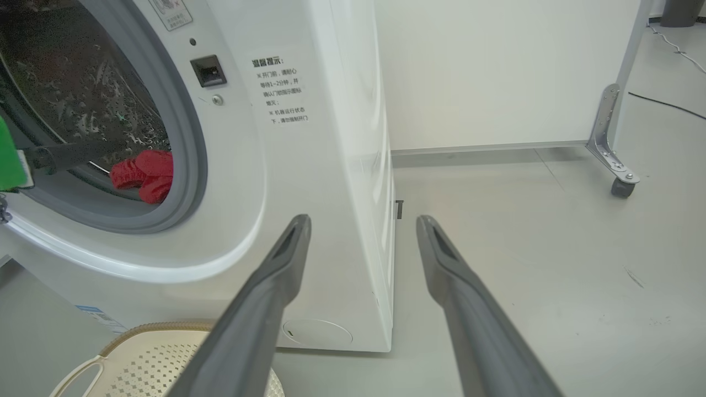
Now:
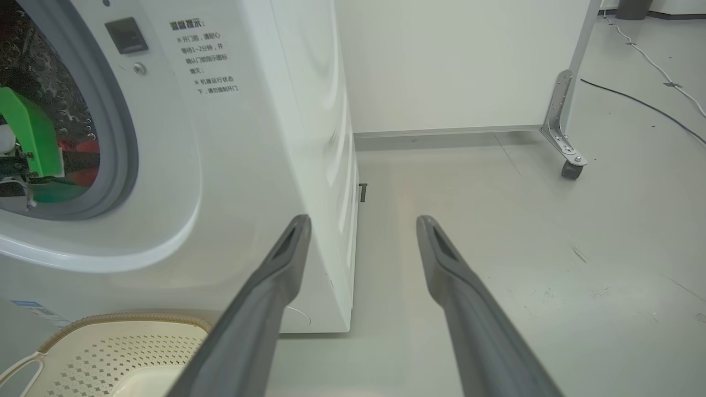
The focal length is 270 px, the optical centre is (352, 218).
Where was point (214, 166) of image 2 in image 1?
[278, 188]
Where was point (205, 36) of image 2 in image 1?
[283, 72]
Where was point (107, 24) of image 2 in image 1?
[192, 61]
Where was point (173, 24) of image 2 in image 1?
[255, 62]
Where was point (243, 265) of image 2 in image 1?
hidden
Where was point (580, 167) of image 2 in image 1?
[632, 185]
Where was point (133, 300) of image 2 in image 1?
[186, 309]
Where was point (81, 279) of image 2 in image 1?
[142, 288]
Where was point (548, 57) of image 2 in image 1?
[594, 72]
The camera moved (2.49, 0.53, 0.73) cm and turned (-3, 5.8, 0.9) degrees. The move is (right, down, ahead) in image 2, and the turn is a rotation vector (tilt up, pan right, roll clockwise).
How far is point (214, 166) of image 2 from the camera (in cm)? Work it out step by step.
In image 1: (278, 188)
Lens distortion: small
Without the rotation = (278, 188) rotated by (3, -5.8, -0.9) degrees = (246, 174)
Disparity in x = 246 - 214 = 32 px
Pixels from centre = 246 - 352 = -106 px
Depth = (focal length × move right - pixels from centre × move ahead) / disparity = (270 × 2.49 - (-106) × 0.73) / 32 = (672.3 - (-77.38)) / 32 = 749.68 / 32 = 23.4 cm
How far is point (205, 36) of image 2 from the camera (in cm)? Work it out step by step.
In image 1: (283, 72)
Lens distortion: small
Without the rotation = (283, 72) rotated by (3, -5.8, -0.9) degrees = (248, 49)
Disparity in x = 248 - 205 = 43 px
Pixels from centre = 248 - 352 = -104 px
Depth = (focal length × move right - pixels from centre × move ahead) / disparity = (270 × 2.49 - (-104) × 0.73) / 43 = (672.3 - (-75.92)) / 43 = 748.22 / 43 = 17.4 cm
